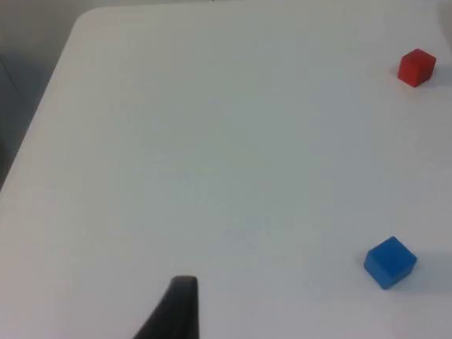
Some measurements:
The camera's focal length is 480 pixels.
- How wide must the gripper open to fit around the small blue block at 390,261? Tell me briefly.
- Roughly 3.8 cm.
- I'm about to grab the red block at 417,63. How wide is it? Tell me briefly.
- Approximately 4.0 cm.
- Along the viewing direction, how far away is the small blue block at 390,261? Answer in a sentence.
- It's roughly 40.8 cm from the lens.
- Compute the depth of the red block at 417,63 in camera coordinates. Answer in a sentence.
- I'd say 55.7 cm.
